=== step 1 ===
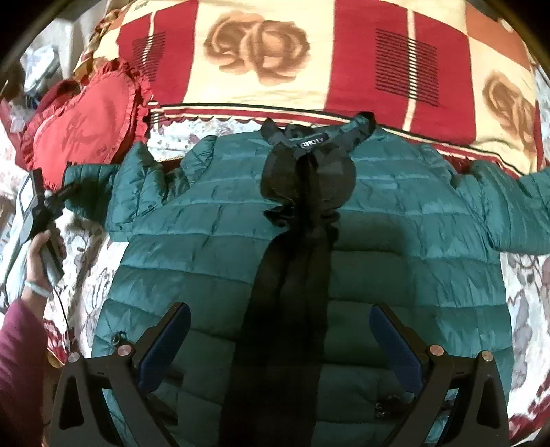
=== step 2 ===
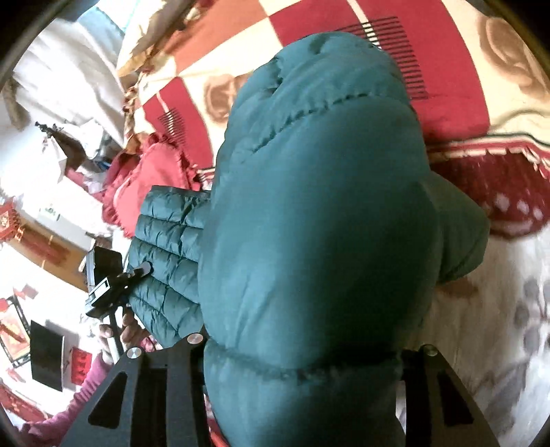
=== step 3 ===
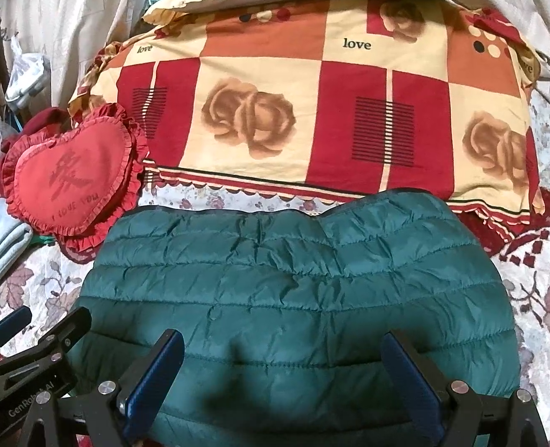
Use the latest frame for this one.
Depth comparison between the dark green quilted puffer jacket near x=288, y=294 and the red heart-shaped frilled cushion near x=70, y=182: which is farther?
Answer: the red heart-shaped frilled cushion
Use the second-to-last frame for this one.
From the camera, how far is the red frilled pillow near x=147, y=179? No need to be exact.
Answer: around 599mm
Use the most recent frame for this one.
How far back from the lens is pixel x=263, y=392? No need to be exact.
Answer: around 132mm
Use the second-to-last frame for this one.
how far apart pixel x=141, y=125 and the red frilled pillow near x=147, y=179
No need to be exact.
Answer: around 223mm
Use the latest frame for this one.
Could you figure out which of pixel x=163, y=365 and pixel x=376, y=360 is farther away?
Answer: pixel x=376, y=360
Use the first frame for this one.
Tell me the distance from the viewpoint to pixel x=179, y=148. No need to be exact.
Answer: around 388mm
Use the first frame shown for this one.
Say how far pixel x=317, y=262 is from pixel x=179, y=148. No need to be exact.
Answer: around 394mm
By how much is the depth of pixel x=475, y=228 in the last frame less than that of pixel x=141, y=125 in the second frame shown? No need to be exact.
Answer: 192mm
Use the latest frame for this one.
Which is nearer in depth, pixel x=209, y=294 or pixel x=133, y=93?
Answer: pixel x=209, y=294
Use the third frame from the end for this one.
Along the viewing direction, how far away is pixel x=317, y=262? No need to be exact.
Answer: around 169mm
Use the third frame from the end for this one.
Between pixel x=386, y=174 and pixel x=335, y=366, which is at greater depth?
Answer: pixel x=386, y=174
